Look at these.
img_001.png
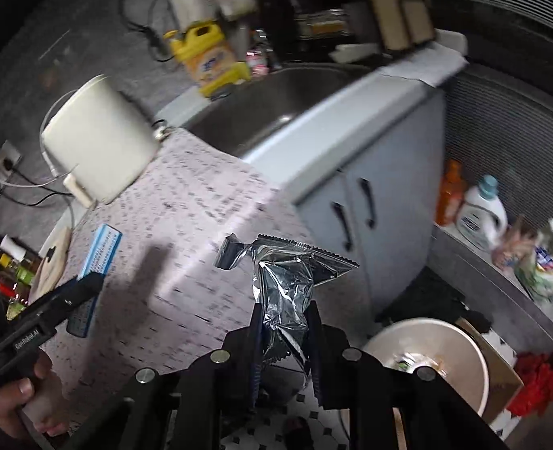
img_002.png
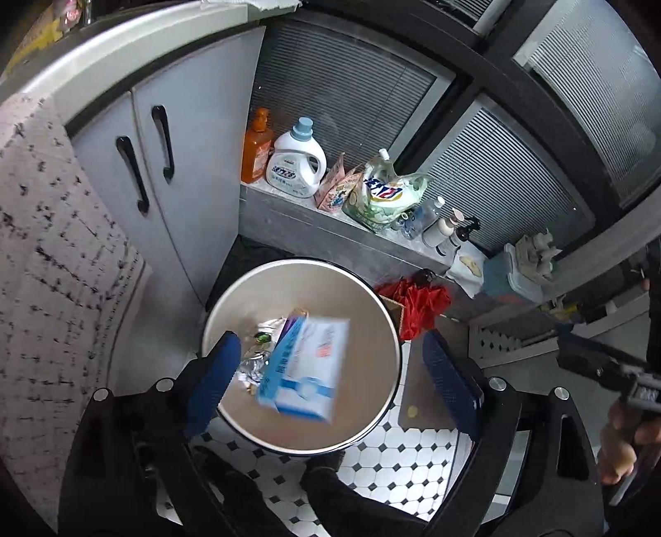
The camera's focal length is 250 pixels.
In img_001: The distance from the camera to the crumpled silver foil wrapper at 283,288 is 12 centimeters.
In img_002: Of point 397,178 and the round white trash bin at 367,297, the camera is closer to the round white trash bin at 367,297.
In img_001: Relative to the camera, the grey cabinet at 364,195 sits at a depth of 39 centimeters.
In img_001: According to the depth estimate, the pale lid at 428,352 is 39 centimeters from the camera.
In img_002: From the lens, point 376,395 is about 30 centimeters away.
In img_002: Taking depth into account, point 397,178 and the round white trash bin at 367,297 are 44 centimeters apart.
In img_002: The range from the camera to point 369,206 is 71 centimeters.
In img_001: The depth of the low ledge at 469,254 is 64 centimeters.
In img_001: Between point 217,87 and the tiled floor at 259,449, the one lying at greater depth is the tiled floor at 259,449.
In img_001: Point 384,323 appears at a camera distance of 93 centimeters.
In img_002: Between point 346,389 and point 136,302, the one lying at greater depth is point 346,389.
